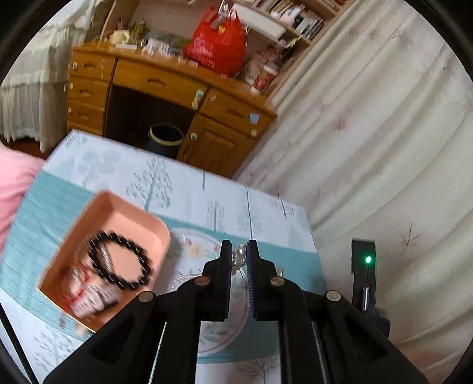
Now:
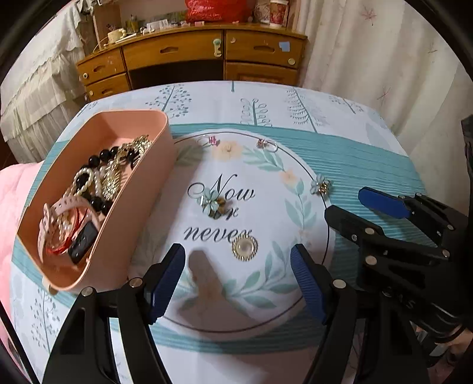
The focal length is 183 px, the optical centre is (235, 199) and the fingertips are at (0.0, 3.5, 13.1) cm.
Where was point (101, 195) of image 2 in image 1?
[113, 272]
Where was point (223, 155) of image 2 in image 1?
[193, 254]
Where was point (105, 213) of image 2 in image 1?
[121, 288]
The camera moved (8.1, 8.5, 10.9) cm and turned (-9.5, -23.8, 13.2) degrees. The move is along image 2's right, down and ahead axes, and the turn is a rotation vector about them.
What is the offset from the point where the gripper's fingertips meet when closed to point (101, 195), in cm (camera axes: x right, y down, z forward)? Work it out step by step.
Same point in image 1: (113, 272)
Lens distortion: large, but it has little effect on this depth
Corrected for the turn = (113, 272) rotated by (9.5, 23.8, -13.2) degrees = (218, 244)
Shift in x = 218 - 101 = 117 px
Pixels from centre = 218 - 235 = -17 px
Depth = (focal length * move right - pixels from centre * move ahead) / shift = (183 * 8.1 - (-17) * 10.9) / 117 = (1482.3 - (-185.3)) / 117 = 1667.6 / 117 = 14.3 cm
Right of the camera ≈ -13.0 cm
Down from the camera ≈ -0.4 cm
From the fingertips = (right, down, depth) - fingertips = (-13.0, -0.4, 14.3) - (0.0, 3.5, 13.1) = (-13.0, -3.9, 1.2) cm
Would closing now pinch that exact spot? no
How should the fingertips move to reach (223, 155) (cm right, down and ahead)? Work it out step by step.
Same point in image 1: (193, 254)
Lens distortion: too large to triangulate
Depth by eye ≈ 18.3 cm
Right of the camera ≈ -1.2 cm
Down from the camera ≈ -4.6 cm
From the fingertips = (right, down, depth) - fingertips = (-1.2, -4.6, 18.3) - (0.0, 3.5, 13.1) = (-1.2, -8.1, 5.2) cm
Would closing now pinch that exact spot? no
